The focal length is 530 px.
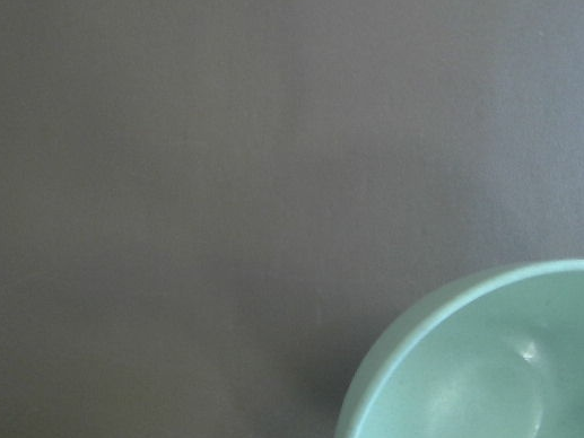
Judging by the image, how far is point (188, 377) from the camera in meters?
0.209

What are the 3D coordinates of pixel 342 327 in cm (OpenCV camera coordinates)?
(2.1, 4.4, 21.5)

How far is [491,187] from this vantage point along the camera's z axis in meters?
0.217

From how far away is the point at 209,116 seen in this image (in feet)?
0.667

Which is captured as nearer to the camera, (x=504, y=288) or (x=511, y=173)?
(x=504, y=288)

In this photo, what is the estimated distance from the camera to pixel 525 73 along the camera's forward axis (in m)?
0.216

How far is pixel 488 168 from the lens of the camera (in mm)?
217

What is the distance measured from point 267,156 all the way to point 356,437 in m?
0.106

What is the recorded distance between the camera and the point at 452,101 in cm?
21.3

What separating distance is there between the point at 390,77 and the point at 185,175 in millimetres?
90

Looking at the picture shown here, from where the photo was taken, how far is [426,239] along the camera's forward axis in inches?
8.50

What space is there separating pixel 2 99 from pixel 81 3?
0.046 m

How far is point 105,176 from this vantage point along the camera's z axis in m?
0.201

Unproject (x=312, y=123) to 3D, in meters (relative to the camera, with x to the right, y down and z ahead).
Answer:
(0.008, -0.038, 0.208)

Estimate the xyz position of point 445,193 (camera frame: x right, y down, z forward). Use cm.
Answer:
(6.3, -1.0, 21.5)

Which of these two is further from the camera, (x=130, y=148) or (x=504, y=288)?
(x=130, y=148)

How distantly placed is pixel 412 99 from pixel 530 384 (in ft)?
0.385

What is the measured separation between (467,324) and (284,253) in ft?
0.240

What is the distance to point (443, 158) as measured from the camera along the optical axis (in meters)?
0.214

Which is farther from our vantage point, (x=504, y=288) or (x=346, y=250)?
(x=346, y=250)

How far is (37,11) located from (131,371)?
14.1 centimetres
